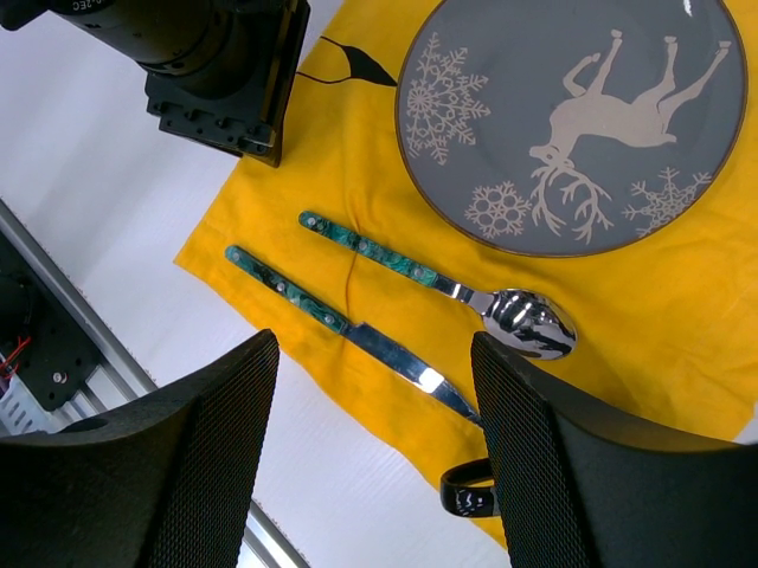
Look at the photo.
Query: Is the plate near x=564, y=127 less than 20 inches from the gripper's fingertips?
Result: Yep.
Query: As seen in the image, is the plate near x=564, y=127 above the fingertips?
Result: Yep.
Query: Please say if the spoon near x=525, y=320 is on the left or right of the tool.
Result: Right.
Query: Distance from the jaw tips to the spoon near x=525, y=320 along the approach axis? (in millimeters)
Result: Around 89 millimeters.
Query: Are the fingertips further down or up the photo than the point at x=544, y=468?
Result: Up.
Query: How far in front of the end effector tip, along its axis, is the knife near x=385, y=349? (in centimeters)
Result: Around 9.3 centimeters.
